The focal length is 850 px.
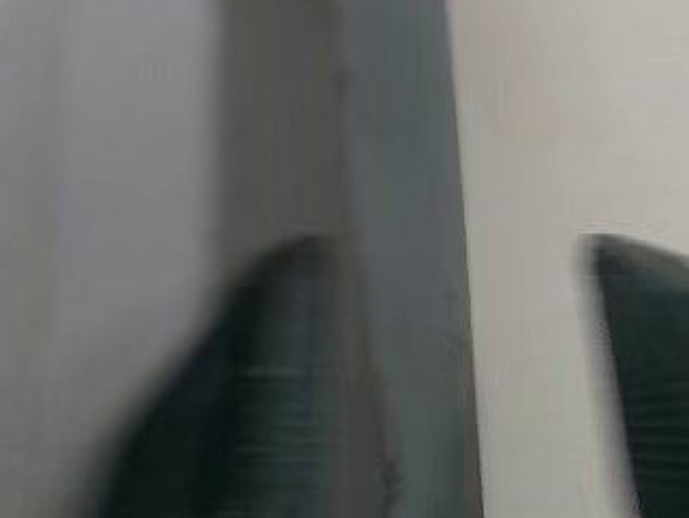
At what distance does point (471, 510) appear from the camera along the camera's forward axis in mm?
89

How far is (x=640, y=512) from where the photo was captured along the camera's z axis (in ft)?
0.263

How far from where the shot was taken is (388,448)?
8.4cm

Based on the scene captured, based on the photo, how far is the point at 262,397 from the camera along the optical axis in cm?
7.3

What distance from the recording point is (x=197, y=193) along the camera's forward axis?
13.1 cm

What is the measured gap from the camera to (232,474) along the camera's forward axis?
0.214ft

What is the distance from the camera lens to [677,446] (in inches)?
2.85
